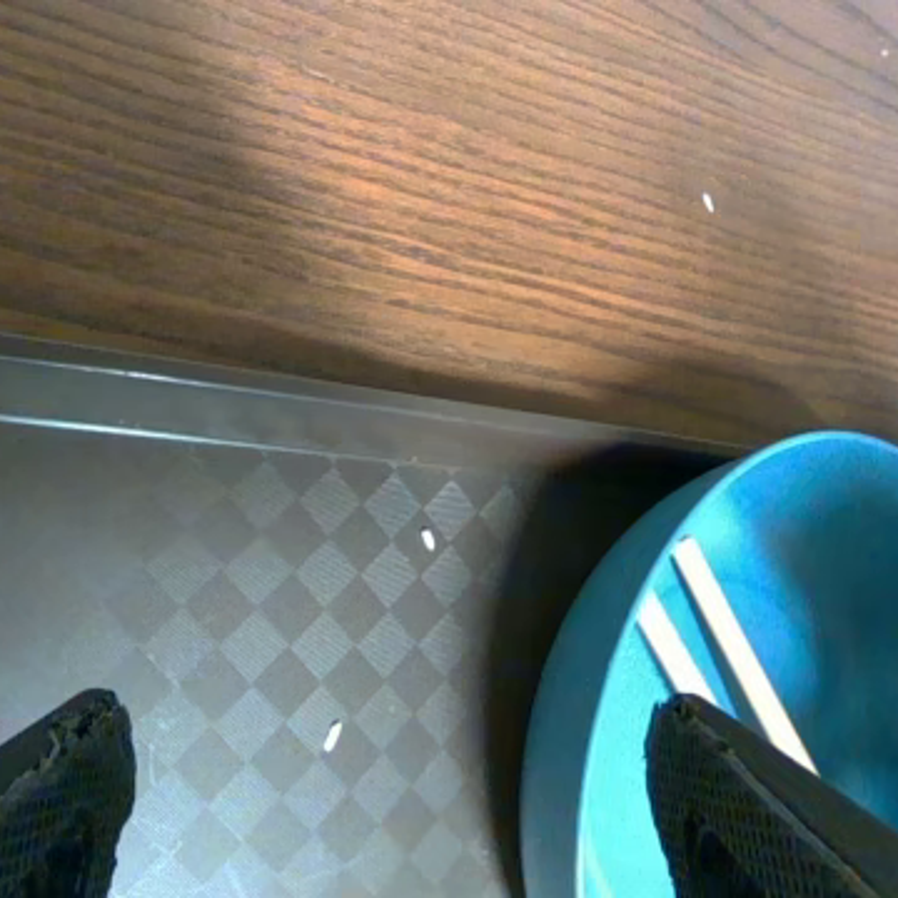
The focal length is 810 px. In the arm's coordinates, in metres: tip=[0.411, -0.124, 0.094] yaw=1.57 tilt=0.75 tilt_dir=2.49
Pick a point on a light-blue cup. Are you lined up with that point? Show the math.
Light-blue cup: pixel (849, 560)
Spot straight below the gripper: (162, 645)
Gap right in the picture: about 0.225 m
Gap up in the picture: about 0.020 m
Picture right, in the arm's axes = (cos(yaw), sin(yaw)) = (cos(1.57), sin(1.57)) = (0.001, 1.000)
Picture up, in the arm's axes = (-sin(yaw), cos(yaw)) = (-1.000, 0.001)
Move = gap right * picture right + gap up * picture up = 0.225 * (0.001, 1.000) + 0.020 * (-1.000, 0.001) = (-0.020, 0.225) m
Goal = tip + move = (0.411, -0.124) + (-0.020, 0.225) = (0.391, 0.101) m
Length of the move = sqrt((-0.020)^2 + 0.225^2) = 0.226 m
Lined up (within 0.02 m)? 0.226 >= 0.02, so no
